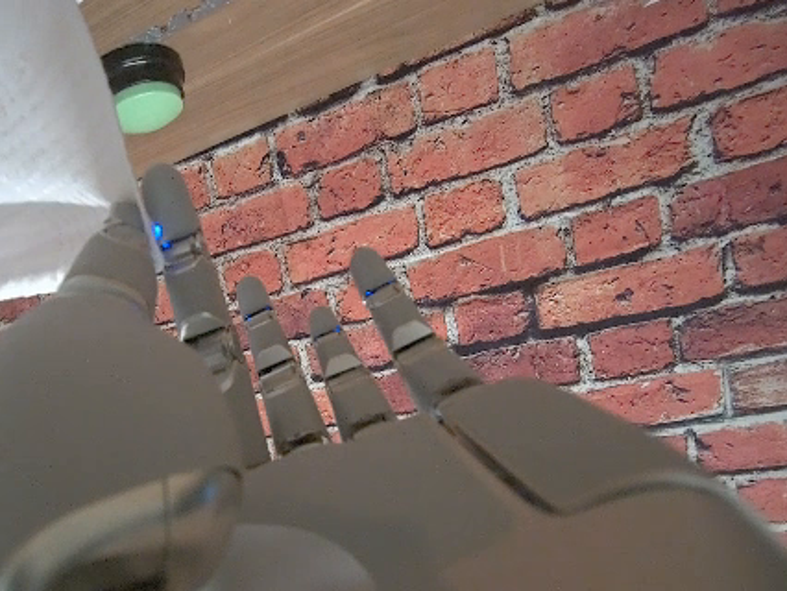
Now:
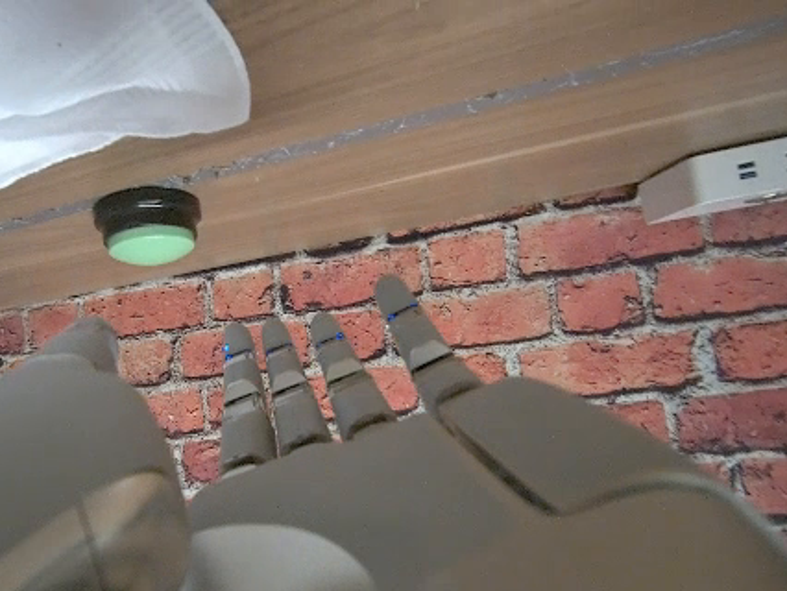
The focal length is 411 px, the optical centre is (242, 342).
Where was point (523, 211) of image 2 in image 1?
[514, 21]
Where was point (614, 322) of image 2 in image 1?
[610, 122]
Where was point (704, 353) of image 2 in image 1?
[701, 137]
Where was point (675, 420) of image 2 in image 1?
[669, 211]
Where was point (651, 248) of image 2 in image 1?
[650, 34]
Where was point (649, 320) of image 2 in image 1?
[646, 113]
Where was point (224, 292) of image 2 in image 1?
[224, 169]
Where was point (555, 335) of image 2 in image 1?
[550, 148]
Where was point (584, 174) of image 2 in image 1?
out of view
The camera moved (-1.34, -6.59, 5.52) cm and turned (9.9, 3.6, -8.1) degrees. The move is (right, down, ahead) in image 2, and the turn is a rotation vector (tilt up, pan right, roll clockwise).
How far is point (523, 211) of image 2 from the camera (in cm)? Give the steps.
In image 1: (514, 21)
Lens distortion: small, but non-square pixels can throw off triangulation
Estimated depth ≈ 49.7 cm
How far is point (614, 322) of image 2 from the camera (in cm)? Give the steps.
In image 1: (610, 122)
Lens distortion: small, but non-square pixels can throw off triangulation
Estimated depth ≈ 47.9 cm
